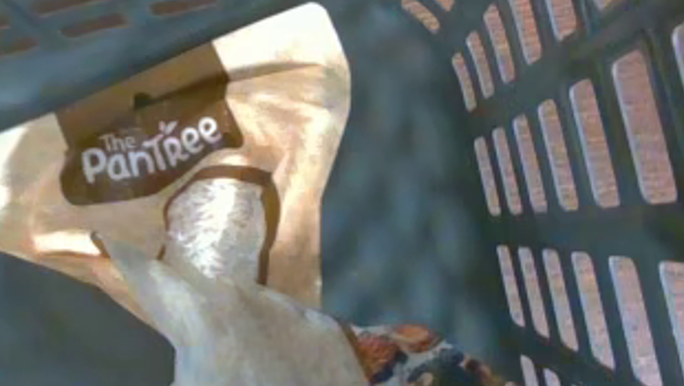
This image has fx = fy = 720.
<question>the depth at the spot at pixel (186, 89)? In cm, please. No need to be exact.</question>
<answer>26</answer>
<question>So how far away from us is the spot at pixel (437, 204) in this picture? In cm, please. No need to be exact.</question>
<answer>27</answer>
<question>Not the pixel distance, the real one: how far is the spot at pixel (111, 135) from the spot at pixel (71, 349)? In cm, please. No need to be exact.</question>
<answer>9</answer>
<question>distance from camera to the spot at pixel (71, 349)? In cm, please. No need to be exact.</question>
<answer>27</answer>
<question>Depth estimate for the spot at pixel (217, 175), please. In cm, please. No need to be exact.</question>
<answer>24</answer>
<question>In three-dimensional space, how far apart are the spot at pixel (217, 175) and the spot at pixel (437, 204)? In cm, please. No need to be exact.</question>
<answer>8</answer>
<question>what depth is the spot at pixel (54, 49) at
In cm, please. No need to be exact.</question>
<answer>26</answer>
